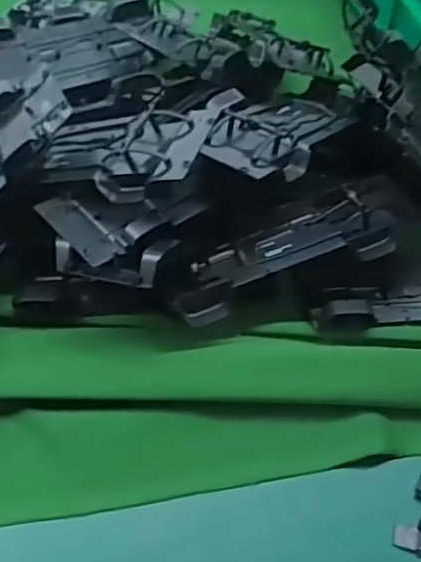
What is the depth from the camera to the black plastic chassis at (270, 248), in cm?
44.9
